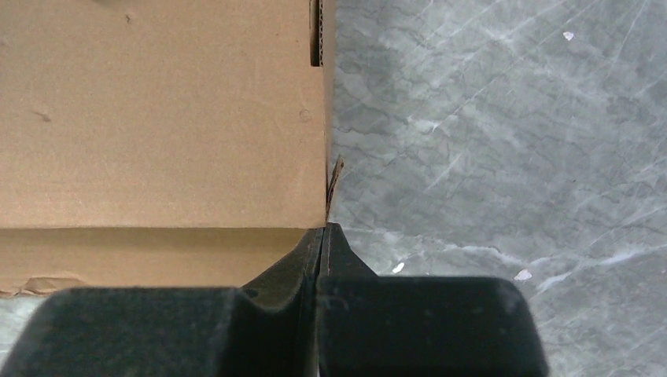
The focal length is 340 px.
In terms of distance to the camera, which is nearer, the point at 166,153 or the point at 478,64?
the point at 166,153

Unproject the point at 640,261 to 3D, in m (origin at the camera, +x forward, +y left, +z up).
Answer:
(0.200, -0.178, -0.044)

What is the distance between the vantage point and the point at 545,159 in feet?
0.617

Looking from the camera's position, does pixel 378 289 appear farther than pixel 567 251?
No

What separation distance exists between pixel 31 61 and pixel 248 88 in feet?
0.260

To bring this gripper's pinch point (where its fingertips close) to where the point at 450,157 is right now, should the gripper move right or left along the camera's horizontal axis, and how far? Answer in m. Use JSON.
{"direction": "right", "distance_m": 0.067}

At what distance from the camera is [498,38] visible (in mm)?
176

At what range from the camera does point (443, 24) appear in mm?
175

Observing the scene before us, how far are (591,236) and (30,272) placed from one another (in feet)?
1.062

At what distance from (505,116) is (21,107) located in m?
0.216

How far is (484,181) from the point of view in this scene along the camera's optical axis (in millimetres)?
191

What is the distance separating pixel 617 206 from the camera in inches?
7.60

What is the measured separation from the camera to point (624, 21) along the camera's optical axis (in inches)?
6.80

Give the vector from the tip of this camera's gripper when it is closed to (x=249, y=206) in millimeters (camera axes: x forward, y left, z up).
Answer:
(-19, 29, 11)

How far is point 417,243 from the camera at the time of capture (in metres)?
0.200

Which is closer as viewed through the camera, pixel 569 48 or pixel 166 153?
pixel 166 153

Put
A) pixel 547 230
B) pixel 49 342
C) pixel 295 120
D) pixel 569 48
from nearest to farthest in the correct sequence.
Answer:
pixel 49 342 → pixel 295 120 → pixel 569 48 → pixel 547 230

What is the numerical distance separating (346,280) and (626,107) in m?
0.219

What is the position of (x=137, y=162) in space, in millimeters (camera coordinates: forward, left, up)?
(128, 76, 9)

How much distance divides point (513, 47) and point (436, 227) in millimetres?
104

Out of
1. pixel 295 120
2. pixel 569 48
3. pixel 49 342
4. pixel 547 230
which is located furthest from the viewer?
pixel 547 230

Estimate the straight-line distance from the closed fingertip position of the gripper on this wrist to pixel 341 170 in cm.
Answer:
5.1

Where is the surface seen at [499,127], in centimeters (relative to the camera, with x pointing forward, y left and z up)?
(18.5, -8.7, 3.2)

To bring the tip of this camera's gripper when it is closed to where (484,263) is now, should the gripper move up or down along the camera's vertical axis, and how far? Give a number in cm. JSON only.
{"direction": "down", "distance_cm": 2.7}

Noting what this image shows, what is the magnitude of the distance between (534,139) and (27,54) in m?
0.229

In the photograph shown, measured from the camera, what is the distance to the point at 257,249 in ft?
0.640

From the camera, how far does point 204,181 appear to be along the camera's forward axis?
0.129m
